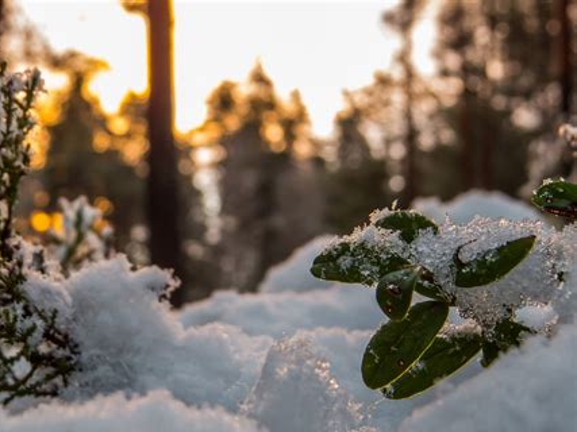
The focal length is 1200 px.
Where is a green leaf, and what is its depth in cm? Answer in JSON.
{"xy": [435, 365], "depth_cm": 23.8}
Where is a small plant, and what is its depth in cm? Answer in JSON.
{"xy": [446, 284], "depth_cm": 23.7}
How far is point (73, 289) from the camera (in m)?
0.298
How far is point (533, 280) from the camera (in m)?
0.236
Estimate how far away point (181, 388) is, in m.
0.276
